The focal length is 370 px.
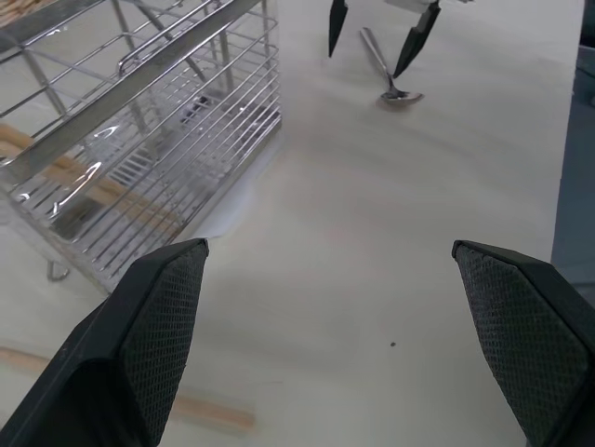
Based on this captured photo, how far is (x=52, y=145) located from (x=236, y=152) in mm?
171

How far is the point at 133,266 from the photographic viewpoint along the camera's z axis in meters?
0.075

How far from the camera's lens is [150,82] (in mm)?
167

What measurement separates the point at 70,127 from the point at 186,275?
98mm

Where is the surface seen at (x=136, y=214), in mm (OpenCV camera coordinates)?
(-104, -6, 235)

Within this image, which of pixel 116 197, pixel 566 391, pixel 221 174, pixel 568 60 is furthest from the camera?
pixel 568 60

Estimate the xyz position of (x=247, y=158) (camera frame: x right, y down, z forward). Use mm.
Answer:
(-44, -57, 320)

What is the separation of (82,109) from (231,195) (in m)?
0.166

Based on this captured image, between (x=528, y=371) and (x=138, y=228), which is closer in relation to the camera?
(x=528, y=371)

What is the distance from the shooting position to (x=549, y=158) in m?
0.327

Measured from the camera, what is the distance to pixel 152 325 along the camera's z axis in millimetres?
65

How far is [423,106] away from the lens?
36.5 cm

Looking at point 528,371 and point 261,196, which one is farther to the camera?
point 261,196

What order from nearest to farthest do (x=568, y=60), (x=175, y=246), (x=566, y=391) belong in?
(x=566, y=391) < (x=175, y=246) < (x=568, y=60)

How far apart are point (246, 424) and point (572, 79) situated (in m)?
0.464

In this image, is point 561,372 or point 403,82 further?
point 403,82

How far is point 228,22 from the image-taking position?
0.653ft

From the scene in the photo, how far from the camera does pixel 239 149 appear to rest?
30.4 cm

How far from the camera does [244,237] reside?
0.284 metres

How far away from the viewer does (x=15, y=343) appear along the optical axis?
9.25 inches

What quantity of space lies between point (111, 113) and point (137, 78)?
0.020m

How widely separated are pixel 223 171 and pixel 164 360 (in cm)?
23.8

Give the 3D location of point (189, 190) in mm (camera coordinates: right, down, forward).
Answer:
(-80, -25, 271)
